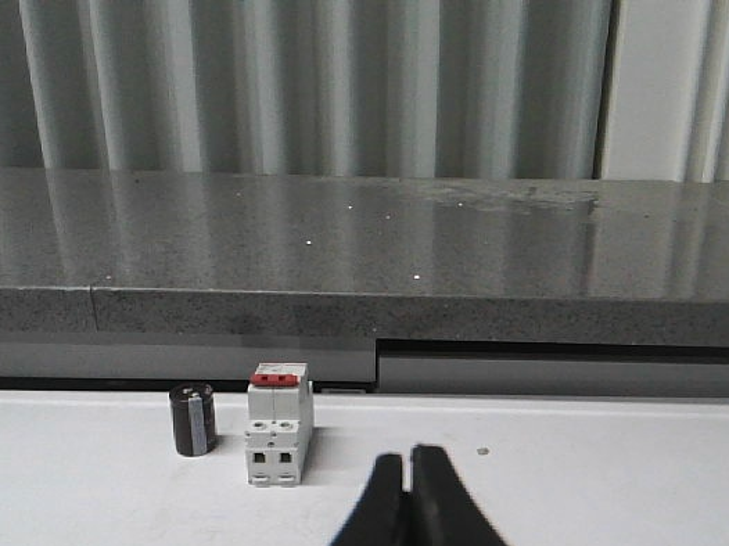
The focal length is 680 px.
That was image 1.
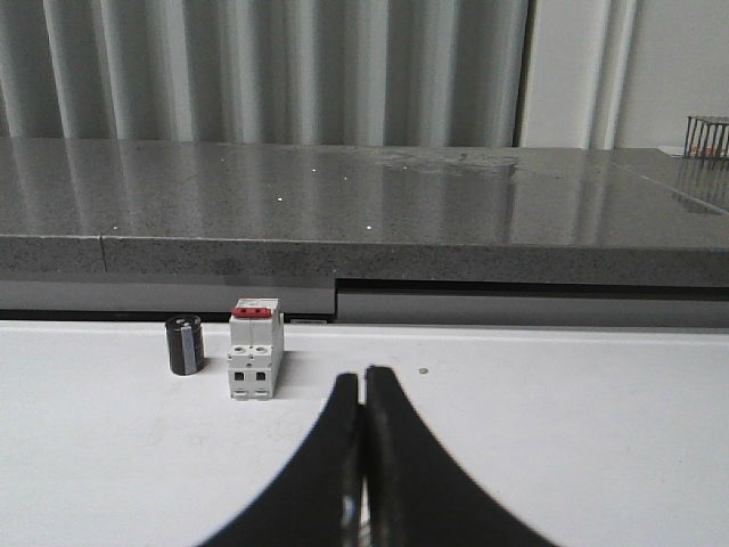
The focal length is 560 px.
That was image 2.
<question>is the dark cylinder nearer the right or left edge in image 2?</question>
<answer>left</answer>
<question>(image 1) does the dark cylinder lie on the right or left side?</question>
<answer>left</answer>
